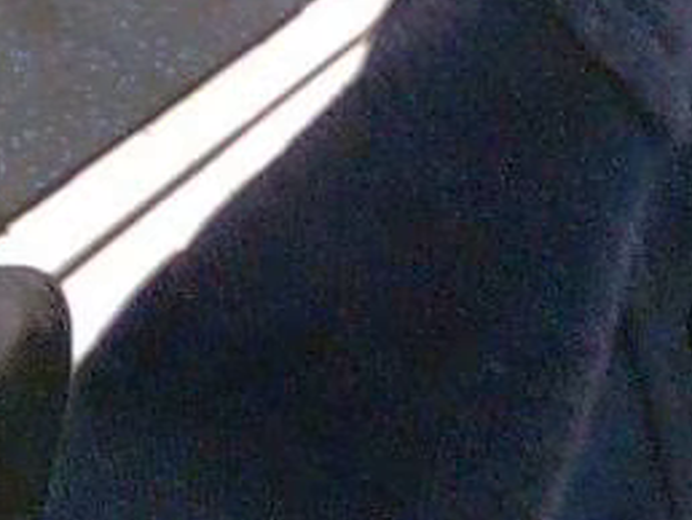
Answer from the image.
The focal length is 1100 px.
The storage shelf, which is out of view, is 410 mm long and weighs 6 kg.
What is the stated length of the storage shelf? The stated length of the storage shelf is 410 mm.
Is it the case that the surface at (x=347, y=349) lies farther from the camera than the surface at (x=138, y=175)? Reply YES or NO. NO
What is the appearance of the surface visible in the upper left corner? It is a grey surface with a speckled appearance.
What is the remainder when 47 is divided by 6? The remainder when 47 is divided by 6 is 5.
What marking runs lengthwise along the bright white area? A thin dark line
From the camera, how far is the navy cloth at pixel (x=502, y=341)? 10 cm
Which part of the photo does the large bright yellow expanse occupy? The large expanse is not bright yellow; it is a very dark navy and fills most of the centre and right of the photo.
